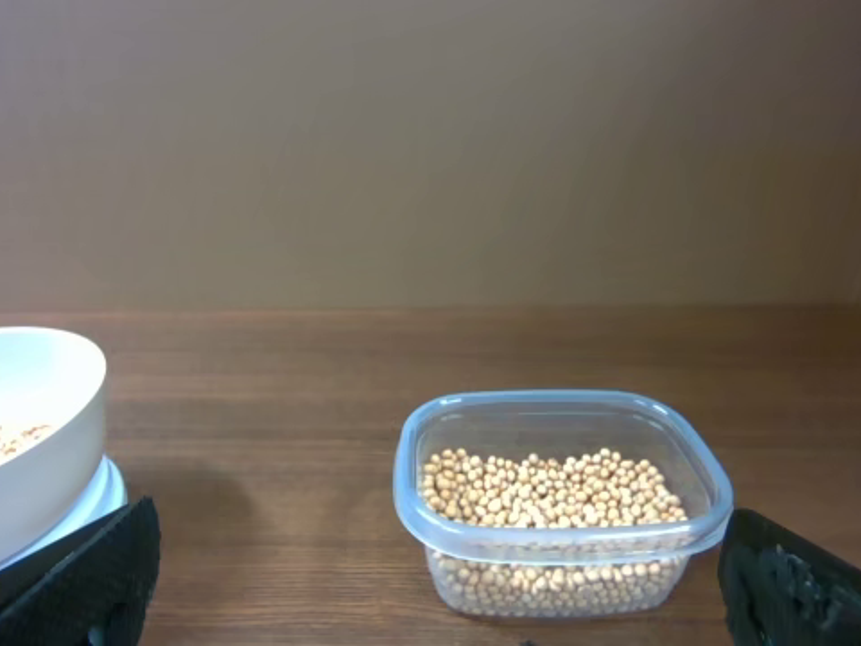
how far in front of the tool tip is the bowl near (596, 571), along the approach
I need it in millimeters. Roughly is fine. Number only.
122
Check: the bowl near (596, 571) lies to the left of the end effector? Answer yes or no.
No
